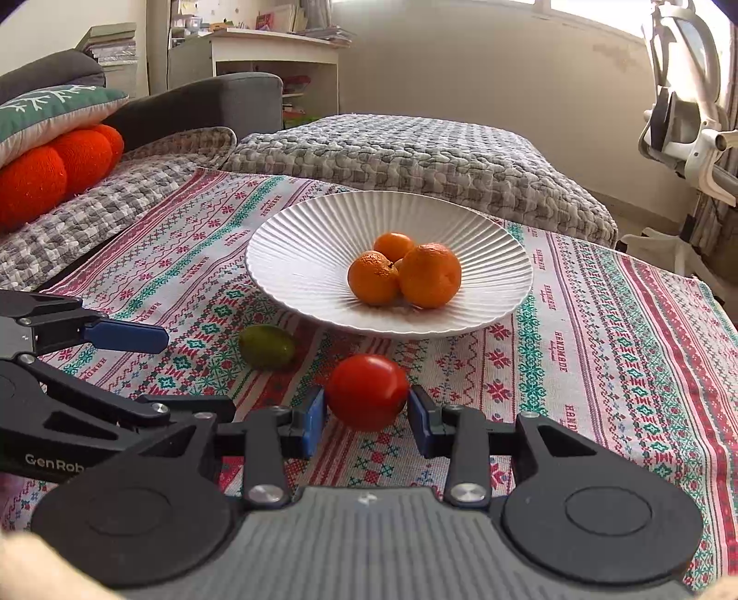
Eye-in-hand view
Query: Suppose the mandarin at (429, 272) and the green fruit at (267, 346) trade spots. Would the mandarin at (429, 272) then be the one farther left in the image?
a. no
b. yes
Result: b
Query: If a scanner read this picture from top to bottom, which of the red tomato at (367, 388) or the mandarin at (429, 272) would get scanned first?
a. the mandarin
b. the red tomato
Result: a
